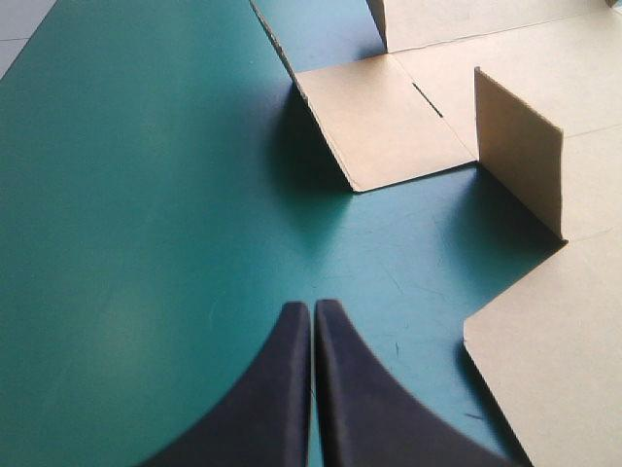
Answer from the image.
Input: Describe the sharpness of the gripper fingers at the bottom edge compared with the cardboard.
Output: The gripper fingers look blurrier than the cardboard.
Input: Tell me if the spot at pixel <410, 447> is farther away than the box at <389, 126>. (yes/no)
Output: No.
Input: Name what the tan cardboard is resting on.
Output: a teal-green surface
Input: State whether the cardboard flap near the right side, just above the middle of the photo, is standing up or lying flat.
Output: standing up
